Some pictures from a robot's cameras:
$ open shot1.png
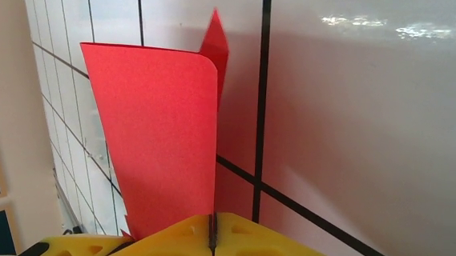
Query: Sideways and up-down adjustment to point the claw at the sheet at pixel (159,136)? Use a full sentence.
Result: The lateral and vertical move bringing the gripper in line with the sheet at pixel (159,136) is 20 mm to the left and 13 mm up.
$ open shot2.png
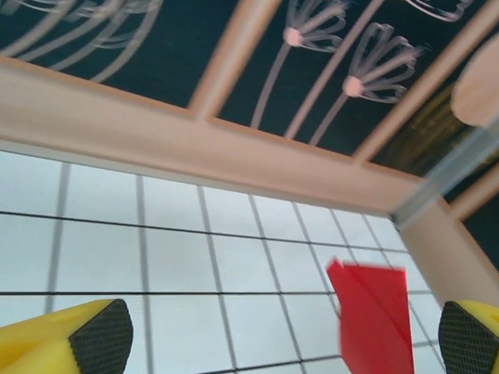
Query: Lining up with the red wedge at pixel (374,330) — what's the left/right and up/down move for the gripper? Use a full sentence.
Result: The sideways and vertical offset from the gripper's axis to the red wedge at pixel (374,330) is 78 mm to the right and 178 mm down.
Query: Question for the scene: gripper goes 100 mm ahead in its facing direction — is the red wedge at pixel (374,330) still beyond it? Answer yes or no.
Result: Yes
